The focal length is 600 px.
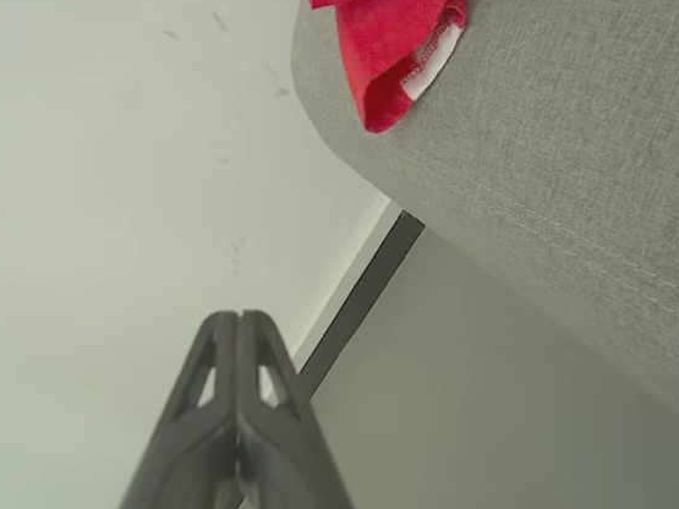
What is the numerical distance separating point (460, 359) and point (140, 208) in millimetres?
379

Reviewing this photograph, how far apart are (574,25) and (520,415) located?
43.6 cm

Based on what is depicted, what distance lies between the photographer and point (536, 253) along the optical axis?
9.65 inches

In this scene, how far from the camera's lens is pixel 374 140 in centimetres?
34.7

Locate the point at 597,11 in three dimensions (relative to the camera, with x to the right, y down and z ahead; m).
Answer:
(0.081, -0.076, 0.207)

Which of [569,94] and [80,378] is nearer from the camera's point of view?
[569,94]

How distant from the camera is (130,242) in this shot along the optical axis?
2.086 ft

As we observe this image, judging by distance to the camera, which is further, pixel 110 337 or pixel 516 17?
pixel 110 337

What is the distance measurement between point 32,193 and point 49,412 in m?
0.285

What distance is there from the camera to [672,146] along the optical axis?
7.09 inches

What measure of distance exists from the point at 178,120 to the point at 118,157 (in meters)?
0.071

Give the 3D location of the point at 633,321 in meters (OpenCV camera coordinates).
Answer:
(0.097, 0.023, 0.209)

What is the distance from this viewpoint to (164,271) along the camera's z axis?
2.174 ft

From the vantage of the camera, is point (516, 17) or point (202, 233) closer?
point (516, 17)

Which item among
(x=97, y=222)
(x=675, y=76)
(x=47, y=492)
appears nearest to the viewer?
(x=675, y=76)

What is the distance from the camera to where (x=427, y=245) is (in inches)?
28.95

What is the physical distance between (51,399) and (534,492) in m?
0.546

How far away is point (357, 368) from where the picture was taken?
2.560ft

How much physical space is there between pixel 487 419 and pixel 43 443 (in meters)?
0.539

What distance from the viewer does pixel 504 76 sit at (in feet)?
0.793

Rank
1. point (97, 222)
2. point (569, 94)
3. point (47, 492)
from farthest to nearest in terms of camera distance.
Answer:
1. point (47, 492)
2. point (97, 222)
3. point (569, 94)

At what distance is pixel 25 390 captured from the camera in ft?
2.189

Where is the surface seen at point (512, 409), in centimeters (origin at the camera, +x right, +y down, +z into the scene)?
(16.4, 14.9, 58.6)
